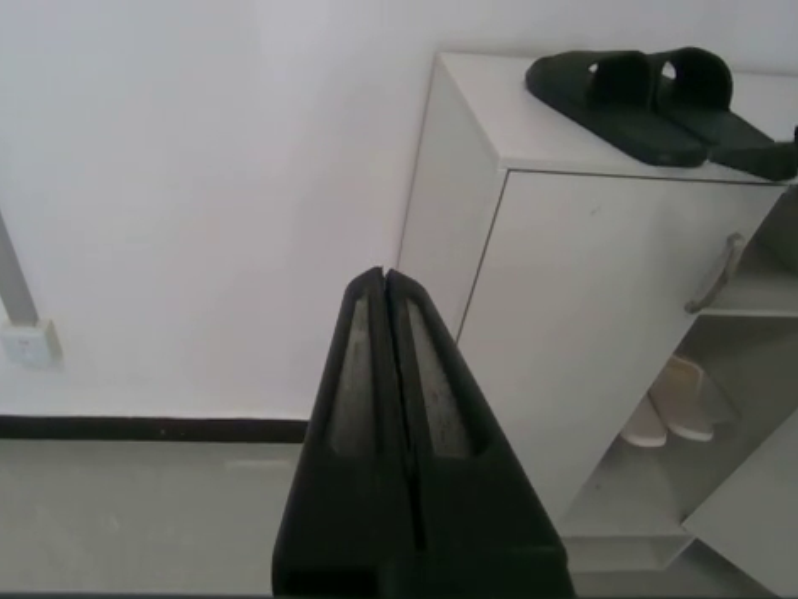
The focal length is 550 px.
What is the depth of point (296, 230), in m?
0.736
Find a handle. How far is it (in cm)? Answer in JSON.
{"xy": [726, 264], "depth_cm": 46.8}
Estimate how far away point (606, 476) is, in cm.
89.5
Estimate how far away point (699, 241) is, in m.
0.462
